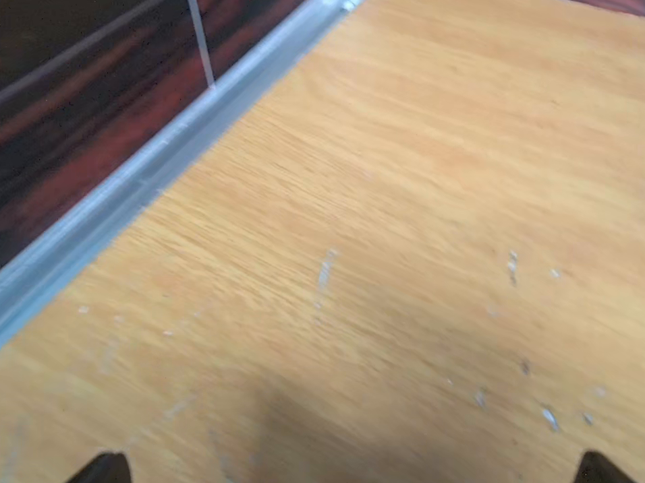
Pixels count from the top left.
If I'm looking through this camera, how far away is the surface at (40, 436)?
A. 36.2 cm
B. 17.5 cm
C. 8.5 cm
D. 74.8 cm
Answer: B
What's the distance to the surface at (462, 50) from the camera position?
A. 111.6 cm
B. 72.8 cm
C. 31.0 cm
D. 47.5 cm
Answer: C
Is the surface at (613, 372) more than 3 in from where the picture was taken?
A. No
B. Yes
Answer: B
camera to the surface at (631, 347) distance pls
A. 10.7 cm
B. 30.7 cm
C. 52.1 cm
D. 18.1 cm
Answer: D
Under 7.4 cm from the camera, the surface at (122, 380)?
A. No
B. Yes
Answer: A
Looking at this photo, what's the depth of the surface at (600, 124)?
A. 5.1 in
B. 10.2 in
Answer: B
